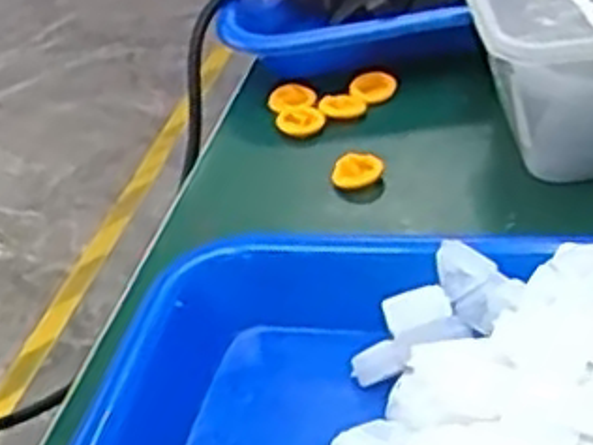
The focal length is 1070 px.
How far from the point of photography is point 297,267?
1.107 feet

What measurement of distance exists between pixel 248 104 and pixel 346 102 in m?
0.04

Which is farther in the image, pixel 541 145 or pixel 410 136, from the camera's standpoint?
pixel 410 136

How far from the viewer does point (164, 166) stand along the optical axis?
5.801 ft

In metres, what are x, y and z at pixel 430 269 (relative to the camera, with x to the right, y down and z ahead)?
(0.040, 0.014, 0.316)

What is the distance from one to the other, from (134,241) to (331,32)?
45.46 inches

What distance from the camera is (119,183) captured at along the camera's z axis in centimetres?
169.7

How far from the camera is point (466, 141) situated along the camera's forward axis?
424 millimetres

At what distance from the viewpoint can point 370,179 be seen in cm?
41.1

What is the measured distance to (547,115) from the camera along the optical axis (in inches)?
14.87

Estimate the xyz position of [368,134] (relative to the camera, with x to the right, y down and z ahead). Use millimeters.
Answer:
(30, -36, 441)

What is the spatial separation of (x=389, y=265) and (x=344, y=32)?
6.49 inches

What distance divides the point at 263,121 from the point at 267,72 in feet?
0.09

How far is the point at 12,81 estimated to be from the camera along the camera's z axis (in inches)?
80.10

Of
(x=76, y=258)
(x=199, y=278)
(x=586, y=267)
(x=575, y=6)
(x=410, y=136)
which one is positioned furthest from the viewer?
(x=76, y=258)

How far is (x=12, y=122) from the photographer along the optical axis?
1.87 metres

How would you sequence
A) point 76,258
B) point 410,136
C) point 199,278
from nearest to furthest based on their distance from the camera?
point 199,278 < point 410,136 < point 76,258

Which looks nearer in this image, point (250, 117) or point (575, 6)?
point (575, 6)

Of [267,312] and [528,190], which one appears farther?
[528,190]

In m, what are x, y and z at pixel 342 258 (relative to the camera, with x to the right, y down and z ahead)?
(0.014, 0.011, 0.332)

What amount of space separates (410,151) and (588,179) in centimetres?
7.3

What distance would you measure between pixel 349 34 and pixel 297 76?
0.116 ft

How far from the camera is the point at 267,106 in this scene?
46.5cm
